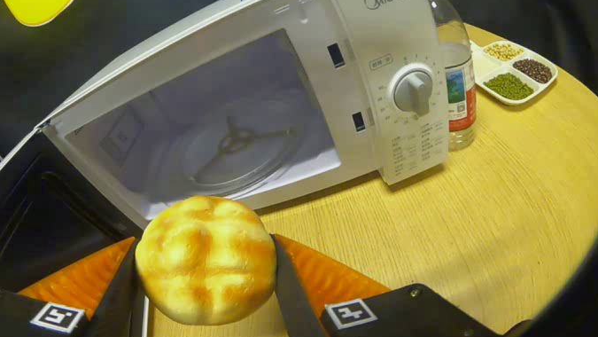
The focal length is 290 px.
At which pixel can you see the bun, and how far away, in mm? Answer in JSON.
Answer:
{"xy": [206, 260], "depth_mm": 110}

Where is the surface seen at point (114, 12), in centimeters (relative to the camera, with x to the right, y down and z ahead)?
(-36.5, -37.4, 43.1)

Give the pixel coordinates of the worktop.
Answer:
(481, 223)

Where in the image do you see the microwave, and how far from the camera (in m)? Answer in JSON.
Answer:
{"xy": [251, 90], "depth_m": 0.469}

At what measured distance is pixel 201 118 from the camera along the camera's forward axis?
1.580 feet

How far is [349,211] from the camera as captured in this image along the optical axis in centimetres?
31.9

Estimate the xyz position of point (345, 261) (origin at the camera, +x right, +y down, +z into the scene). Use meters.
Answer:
(0.051, 0.104, 0.275)

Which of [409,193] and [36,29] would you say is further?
[36,29]

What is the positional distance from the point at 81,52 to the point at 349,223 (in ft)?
2.191

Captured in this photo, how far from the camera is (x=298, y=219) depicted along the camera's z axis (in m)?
0.334

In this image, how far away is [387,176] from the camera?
298mm

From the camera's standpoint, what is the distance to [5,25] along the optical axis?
13.74 inches

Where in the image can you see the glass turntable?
(242, 147)

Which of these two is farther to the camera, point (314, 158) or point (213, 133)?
point (213, 133)

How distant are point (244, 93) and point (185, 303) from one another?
1.408 feet

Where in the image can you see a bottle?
(454, 63)

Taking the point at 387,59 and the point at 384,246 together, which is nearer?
the point at 387,59

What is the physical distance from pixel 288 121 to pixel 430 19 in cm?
25.6

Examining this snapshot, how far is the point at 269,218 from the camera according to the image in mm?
347

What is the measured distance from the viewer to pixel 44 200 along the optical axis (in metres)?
0.194

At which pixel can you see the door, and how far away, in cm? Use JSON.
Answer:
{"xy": [3, 240], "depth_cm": 12.9}

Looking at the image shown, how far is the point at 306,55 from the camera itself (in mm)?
217

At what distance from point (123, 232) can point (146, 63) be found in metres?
0.234
